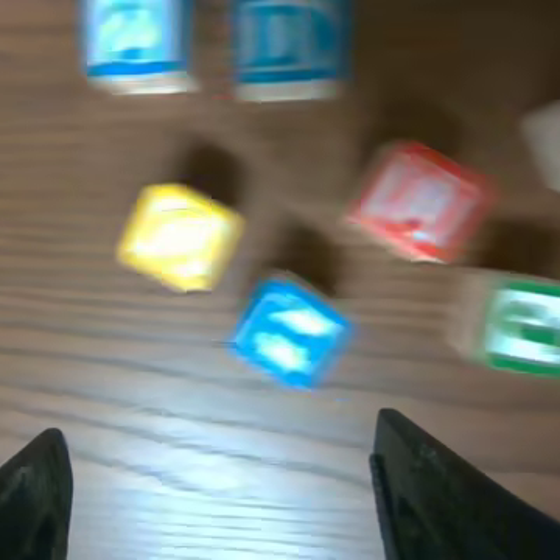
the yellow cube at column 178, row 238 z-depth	0.177 metres
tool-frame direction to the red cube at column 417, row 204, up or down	up
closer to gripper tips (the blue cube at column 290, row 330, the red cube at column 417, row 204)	the blue cube
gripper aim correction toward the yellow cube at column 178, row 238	left: 0.011 metres; up: 0.010 metres
